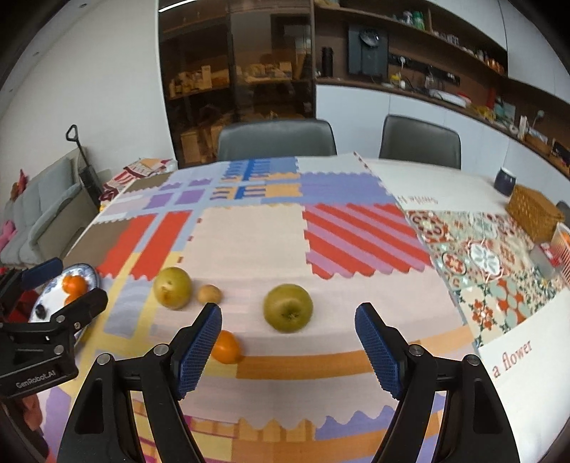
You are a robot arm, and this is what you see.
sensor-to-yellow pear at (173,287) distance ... 210 millimeters
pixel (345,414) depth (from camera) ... 146 millimeters
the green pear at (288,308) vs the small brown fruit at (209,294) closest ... The green pear
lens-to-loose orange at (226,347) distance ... 176 millimeters
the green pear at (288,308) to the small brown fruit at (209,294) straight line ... 93 millimeters
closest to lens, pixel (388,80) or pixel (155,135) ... Pixel (388,80)
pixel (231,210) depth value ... 390 millimeters
